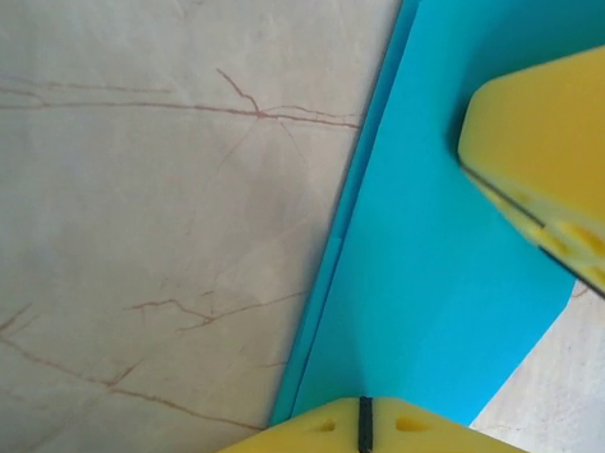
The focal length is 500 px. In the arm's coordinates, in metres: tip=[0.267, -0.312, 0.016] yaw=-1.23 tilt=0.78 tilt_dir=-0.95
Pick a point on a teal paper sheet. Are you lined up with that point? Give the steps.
Teal paper sheet: pixel (432, 301)
Where the gripper would land, going straight down: (355, 420)
Offset right in the picture ≈ 0.019 m
Offset up in the picture ≈ 0.019 m
Picture right, in the arm's axes = (cos(yaw), sin(yaw)) = (cos(-1.23), sin(-1.23)) = (0.334, -0.942)
Picture up, in the arm's axes = (-sin(yaw), cos(yaw)) = (0.942, 0.334)
Move = offset right × picture right + offset up × picture up = 0.019 × (0.334, -0.942) + 0.019 × (0.942, 0.334) = (0.024, -0.012) m
New position = tip + move = (0.267, -0.312) + (0.024, -0.012) = (0.291, -0.324) m
Distance to move = √(0.024² + (-0.012)²) = 0.027 m
Lined up (within 0.02 m)? 0.027 ≥ 0.02, so no
